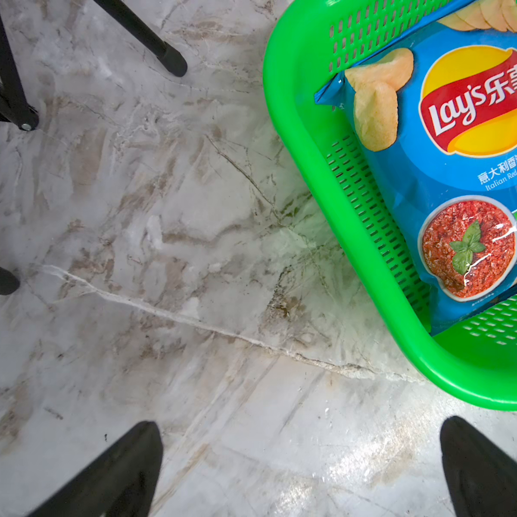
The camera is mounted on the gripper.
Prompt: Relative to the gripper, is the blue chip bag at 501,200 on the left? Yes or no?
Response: no

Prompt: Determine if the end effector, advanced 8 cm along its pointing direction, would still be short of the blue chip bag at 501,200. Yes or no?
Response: yes

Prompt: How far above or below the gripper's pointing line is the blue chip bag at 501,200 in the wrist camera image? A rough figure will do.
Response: 4 cm up

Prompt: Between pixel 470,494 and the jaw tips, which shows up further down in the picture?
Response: pixel 470,494

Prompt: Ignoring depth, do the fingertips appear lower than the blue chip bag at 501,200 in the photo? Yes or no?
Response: yes

